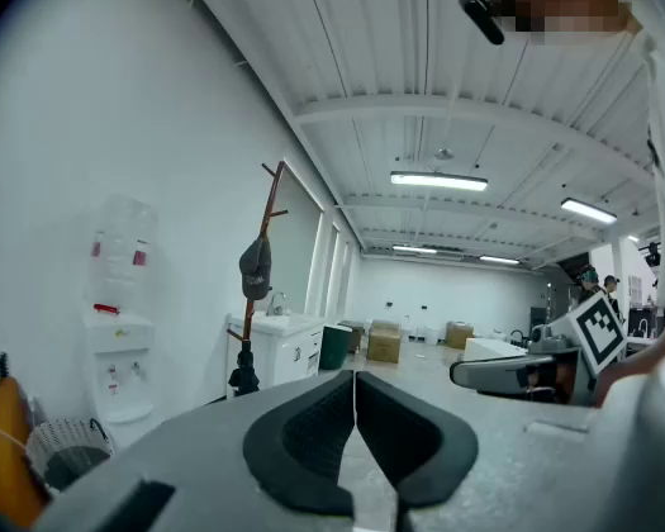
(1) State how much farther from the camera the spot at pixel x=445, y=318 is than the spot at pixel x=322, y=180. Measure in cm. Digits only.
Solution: 174
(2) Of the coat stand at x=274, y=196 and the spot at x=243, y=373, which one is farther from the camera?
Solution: coat stand
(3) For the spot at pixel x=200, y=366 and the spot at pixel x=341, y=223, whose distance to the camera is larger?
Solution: spot at pixel x=341, y=223
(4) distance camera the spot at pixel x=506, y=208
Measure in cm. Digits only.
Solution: 263
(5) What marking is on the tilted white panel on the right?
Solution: A black and white square marker pattern
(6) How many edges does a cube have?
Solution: A cube has twelve edges.
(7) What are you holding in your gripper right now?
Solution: Nothing; the dark jaws are together with no object between them.
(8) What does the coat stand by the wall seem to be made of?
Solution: Brown wood
